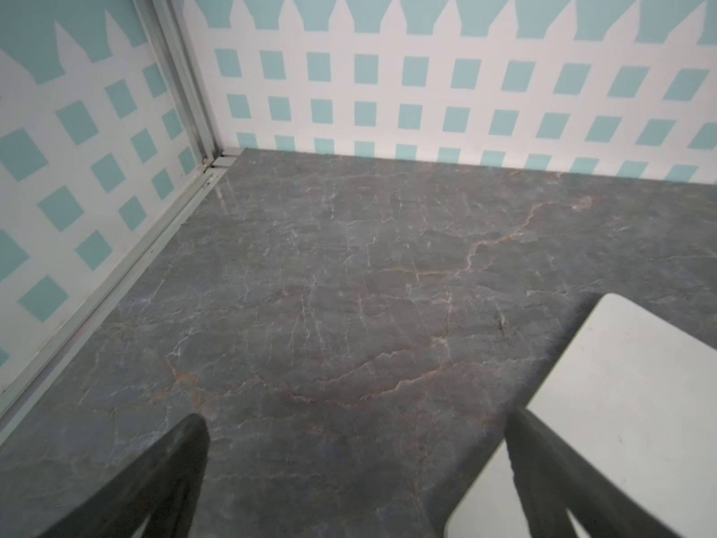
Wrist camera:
### Please report the distance between the lens and point (394,71). Use centimetres. A rough figure will do. Reply in plain English.
Estimated at 37 cm.

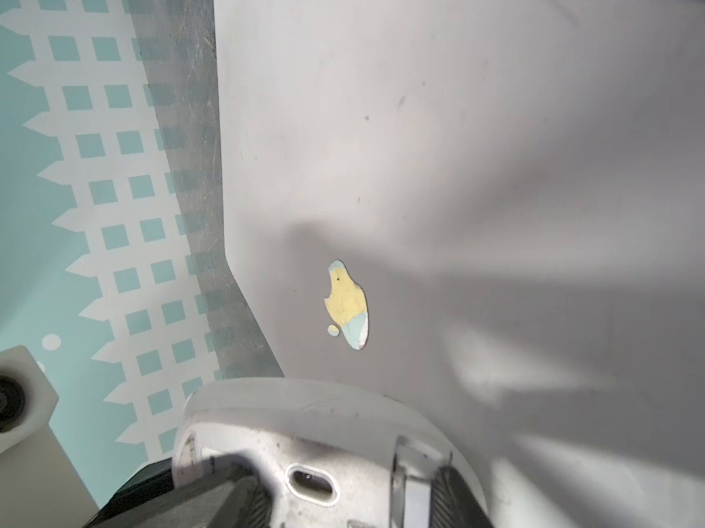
### Please report the distance between the lens and point (596,172). Use centimetres. A rough figure will do. Reply in plain English.
Estimated at 7 cm.

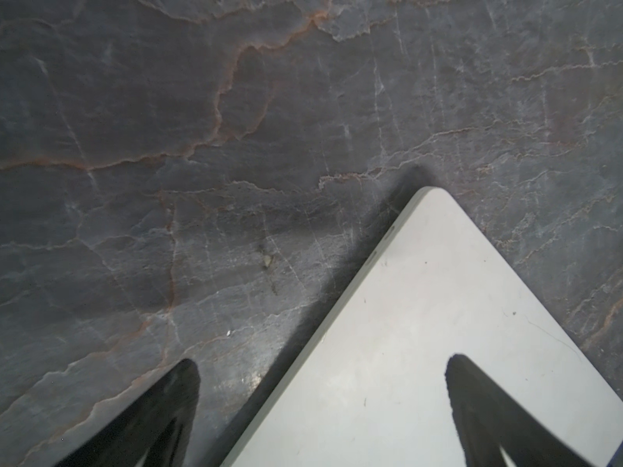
### Please report the distance between the lens and point (372,267). Use centimetres. A rough figure will do. Reply in plain English.
Estimated at 13 cm.

